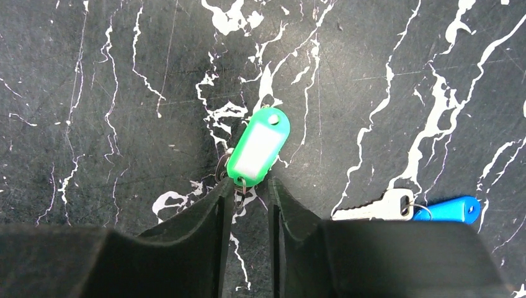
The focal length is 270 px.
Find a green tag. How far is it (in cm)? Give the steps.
Position in the image: (265, 133)
Endpoints: (238, 185), (279, 109)
Apparent size = sqrt((279 - 238)^2 + (185 - 109)^2) = 86 px
Real size ≈ 4.8 cm
Distance from the camera = focal length * real size / apparent size = 270 * 4.8 / 86 = 15.1 cm
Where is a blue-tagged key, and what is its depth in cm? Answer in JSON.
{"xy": [459, 209], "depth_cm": 17.4}
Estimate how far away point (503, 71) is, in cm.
15.0
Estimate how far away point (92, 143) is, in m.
0.14
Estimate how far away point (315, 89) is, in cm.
14.5
